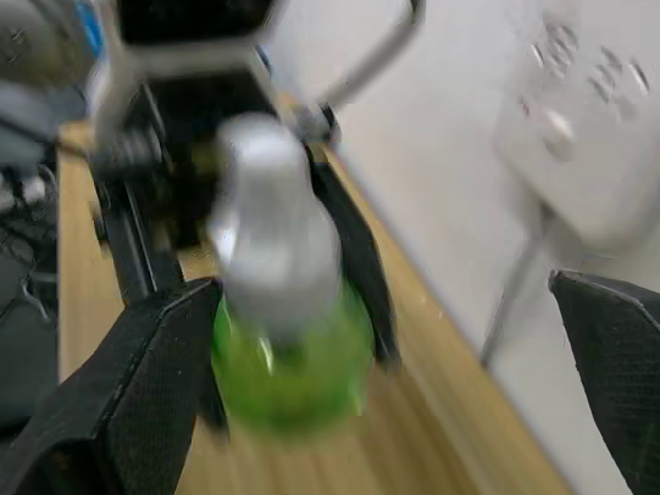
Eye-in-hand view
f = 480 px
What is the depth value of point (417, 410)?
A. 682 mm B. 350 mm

B

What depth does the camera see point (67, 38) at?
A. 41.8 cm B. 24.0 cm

B

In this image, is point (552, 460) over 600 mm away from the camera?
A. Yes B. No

B

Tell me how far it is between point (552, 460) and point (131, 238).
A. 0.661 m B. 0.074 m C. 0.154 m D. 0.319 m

D

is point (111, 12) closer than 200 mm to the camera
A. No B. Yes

B

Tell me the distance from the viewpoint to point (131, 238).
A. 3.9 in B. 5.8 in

B

